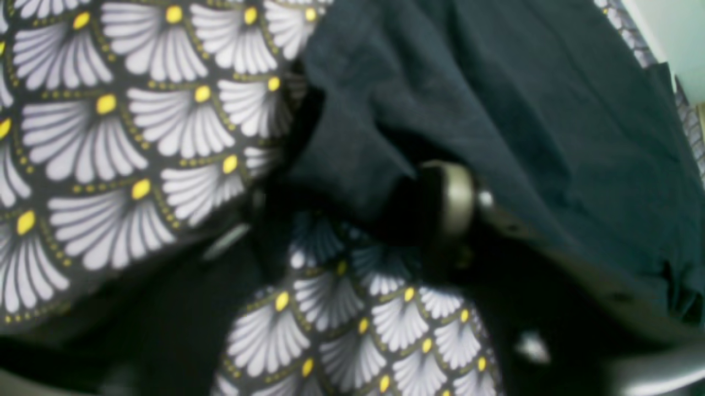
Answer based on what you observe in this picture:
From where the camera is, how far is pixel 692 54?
47.9cm

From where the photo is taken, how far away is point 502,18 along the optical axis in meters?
0.202

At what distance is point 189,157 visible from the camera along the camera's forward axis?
101 mm

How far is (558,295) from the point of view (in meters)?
0.060

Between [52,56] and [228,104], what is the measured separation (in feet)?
0.162

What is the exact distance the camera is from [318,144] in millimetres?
109

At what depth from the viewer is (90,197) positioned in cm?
8.7

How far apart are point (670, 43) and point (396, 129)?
0.629 metres

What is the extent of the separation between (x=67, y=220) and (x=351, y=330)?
0.100m

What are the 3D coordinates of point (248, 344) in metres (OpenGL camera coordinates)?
(-0.038, -0.049, -0.102)

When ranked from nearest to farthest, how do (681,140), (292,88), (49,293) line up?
(49,293), (292,88), (681,140)

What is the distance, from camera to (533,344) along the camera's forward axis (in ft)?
0.214

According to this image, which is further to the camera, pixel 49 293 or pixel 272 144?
pixel 272 144

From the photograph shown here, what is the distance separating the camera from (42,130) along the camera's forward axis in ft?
0.273

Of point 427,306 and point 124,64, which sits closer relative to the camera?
point 124,64

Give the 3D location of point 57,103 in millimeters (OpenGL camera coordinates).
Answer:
(-88, 29, -86)

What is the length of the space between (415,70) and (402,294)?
0.344 ft

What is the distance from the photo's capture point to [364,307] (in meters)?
0.126

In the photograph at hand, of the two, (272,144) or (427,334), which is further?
(427,334)

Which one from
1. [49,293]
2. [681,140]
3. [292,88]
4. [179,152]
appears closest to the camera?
[49,293]

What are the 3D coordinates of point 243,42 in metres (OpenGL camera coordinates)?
(-0.045, 0.062, -0.116)

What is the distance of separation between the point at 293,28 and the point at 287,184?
0.233 feet

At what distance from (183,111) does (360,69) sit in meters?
0.072
